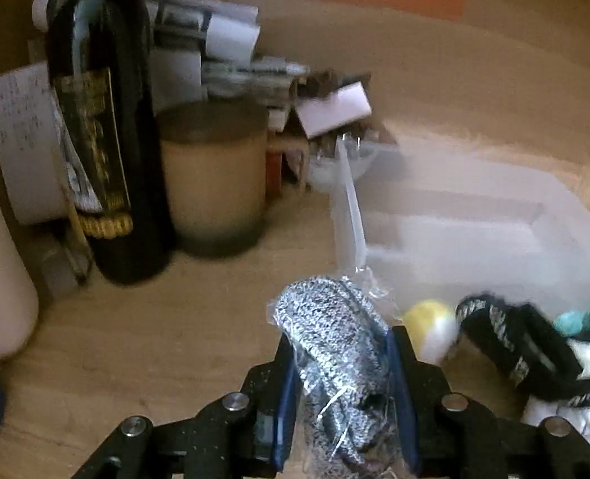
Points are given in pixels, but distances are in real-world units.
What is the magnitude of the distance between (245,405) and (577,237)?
0.35m

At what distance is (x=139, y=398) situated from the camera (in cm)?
18.4

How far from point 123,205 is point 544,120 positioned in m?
0.53

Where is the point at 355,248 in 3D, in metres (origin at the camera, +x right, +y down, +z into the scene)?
(0.034, 0.005, 0.192)

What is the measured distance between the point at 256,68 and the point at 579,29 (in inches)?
17.66

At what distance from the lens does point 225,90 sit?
10.42 inches

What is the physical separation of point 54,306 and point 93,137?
0.15 meters

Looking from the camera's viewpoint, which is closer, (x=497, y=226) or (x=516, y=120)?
(x=497, y=226)

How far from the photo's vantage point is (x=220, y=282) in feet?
0.87

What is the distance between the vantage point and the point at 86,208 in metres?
0.21

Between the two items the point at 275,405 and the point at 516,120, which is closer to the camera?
the point at 275,405

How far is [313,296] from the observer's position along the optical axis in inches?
4.69

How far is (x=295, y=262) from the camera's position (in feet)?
0.94

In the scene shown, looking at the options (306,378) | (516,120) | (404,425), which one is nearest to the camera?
(404,425)

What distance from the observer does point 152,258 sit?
0.843 feet

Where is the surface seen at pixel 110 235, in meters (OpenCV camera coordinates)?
(-0.132, -0.004, 0.221)

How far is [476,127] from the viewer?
404 millimetres
